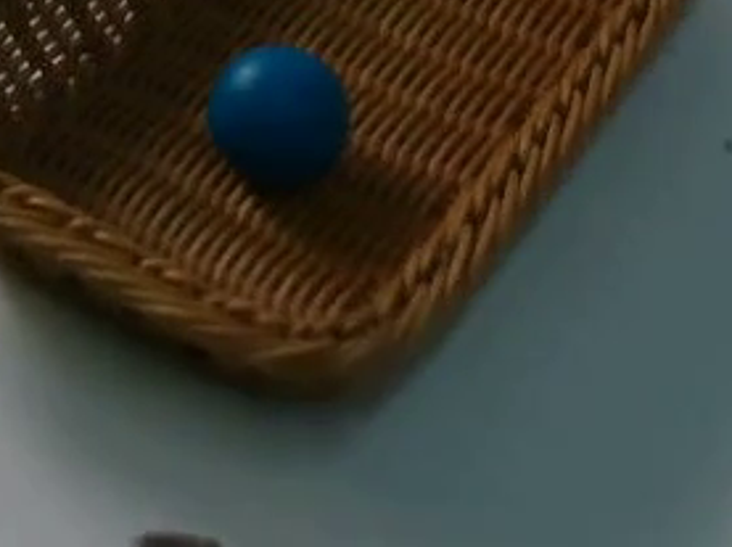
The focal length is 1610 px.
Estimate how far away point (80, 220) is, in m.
0.429
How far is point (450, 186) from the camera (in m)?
0.506
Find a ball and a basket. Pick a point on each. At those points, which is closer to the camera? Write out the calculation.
Ball: at (278, 114), depth: about 48.0 cm
Basket: at (109, 255), depth: about 42.3 cm
Comparison: 42.3 < 48.0
Closer to the camera: basket
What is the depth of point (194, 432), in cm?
45.4
